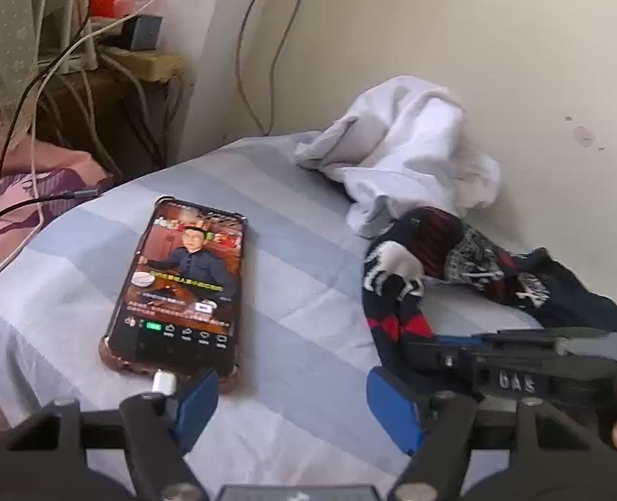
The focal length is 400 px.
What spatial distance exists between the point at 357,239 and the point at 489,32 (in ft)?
1.44

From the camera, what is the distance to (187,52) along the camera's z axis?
20.19 inches

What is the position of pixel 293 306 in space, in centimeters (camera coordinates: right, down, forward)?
(-1.0, 3.8, 27.2)

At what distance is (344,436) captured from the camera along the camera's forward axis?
0.20 metres

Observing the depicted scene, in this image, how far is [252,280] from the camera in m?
0.28

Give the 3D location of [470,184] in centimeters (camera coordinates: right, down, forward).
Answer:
(23.0, -9.5, 52.8)

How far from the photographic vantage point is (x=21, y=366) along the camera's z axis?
0.18 m

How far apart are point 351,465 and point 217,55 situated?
57.8cm

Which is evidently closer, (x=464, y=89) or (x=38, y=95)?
(x=38, y=95)

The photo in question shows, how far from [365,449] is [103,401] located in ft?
0.47

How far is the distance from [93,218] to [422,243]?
0.861 ft

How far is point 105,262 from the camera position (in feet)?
0.79

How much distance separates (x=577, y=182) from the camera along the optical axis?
1.824 feet

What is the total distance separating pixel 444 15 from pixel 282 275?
0.52 metres

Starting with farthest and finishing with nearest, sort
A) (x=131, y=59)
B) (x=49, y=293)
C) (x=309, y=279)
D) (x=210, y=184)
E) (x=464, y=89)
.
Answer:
1. (x=464, y=89)
2. (x=131, y=59)
3. (x=210, y=184)
4. (x=309, y=279)
5. (x=49, y=293)

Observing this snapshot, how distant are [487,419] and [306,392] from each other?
14.8 centimetres

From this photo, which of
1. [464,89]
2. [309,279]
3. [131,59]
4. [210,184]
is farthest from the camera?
[464,89]

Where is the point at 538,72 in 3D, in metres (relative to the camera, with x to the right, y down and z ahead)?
(0.370, -0.287, 0.511)

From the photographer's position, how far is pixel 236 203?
0.35 m

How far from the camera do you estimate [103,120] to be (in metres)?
0.47

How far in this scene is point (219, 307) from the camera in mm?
236

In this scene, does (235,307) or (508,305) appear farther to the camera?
(508,305)

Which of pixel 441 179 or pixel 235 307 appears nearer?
pixel 235 307
